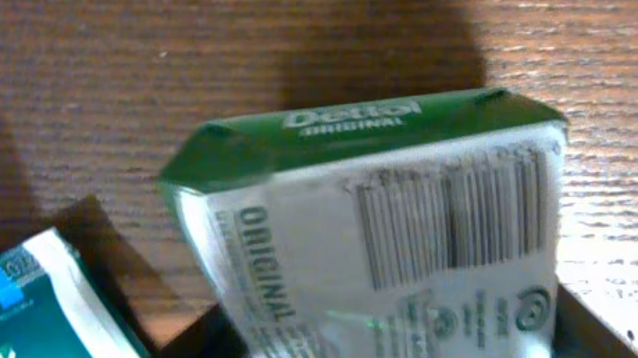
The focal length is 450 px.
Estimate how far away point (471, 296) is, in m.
0.063
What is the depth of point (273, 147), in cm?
6.1
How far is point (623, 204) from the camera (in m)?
0.095
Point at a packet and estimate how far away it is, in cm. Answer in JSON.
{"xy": [364, 211], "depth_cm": 5.7}
